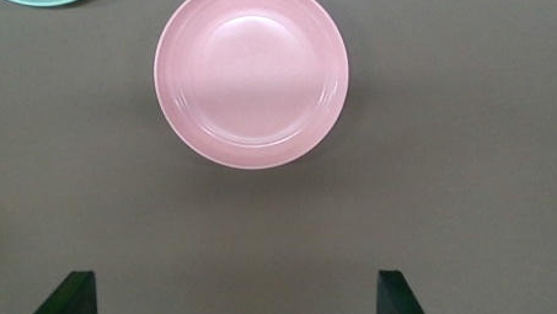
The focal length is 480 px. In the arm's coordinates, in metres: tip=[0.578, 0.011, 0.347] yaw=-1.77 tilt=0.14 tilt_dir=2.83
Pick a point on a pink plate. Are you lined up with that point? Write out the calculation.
Pink plate: at (253, 73)
Going straight down, the gripper lands at: (264, 83)
Error right in the image ~ -0.010 m
Error up in the image ~ 0.010 m
Image right, in the arm's axes = (cos(yaw), sin(yaw)) = (cos(-1.77), sin(-1.77)) = (-0.198, -0.980)
Image up, in the arm's axes = (-sin(yaw), cos(yaw)) = (0.980, -0.198)
Move = error right * image right + error up * image up = -0.010 * (-0.198, -0.980) + 0.010 * (0.980, -0.198) = (0.012, 0.008) m
New position = tip + move = (0.578, 0.011) + (0.012, 0.008) = (0.590, 0.019) m
Length of the move = sqrt(0.012**2 + 0.008**2) = 0.014 m
Lined up (within 0.02 m)? 0.014 < 0.02, so yes
